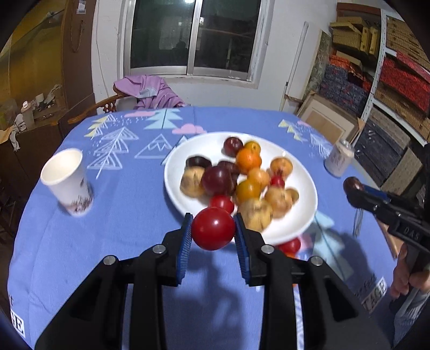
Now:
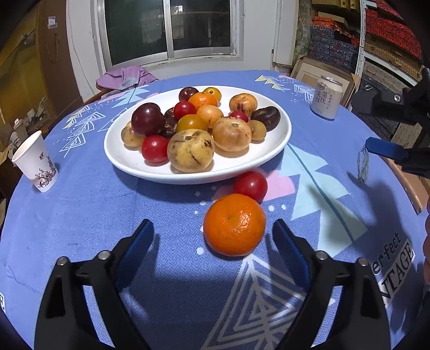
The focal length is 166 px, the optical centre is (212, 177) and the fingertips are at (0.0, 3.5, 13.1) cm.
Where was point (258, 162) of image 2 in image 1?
[301, 232]
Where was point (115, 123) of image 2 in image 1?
[169, 164]
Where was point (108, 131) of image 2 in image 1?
[165, 173]
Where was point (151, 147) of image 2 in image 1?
[221, 207]
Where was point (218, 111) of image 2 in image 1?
[266, 175]
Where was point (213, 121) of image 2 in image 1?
[263, 185]
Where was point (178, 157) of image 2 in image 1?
[250, 223]
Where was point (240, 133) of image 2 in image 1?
[287, 205]
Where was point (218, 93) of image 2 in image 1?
[259, 149]
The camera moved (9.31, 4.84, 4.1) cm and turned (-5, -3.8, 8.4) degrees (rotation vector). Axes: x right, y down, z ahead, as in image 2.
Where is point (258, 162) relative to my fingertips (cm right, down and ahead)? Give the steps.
In image 1: (301, 232)
Lens distortion: too large to triangulate
Estimated depth ≈ 13.7 cm
Right of the camera = (x - centre x) × depth / focal length = (258 - 212) × 13.7 / 166 = 3.8 cm
Down from the camera = (y - centre y) × depth / focal length = (162 - 177) × 13.7 / 166 = -1.2 cm
Offset = (right, down, depth) - fingertips = (3.8, -1.2, 13.7) - (0.0, 3.5, 13.1) = (3.8, -4.7, 0.6) cm
Between the fingers? no
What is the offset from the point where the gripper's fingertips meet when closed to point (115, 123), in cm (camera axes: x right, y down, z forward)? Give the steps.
In image 1: (169, 164)
Lens distortion: too large to triangulate
Estimated depth ≈ 21.1 cm
Right of the camera ≈ -14.7 cm
Down from the camera ≈ -8.1 cm
Offset = (right, down, depth) - fingertips = (-14.7, -8.1, 21.1) - (0.0, 3.5, 13.1) = (-14.7, -11.6, 8.0) cm
Between the fingers? no
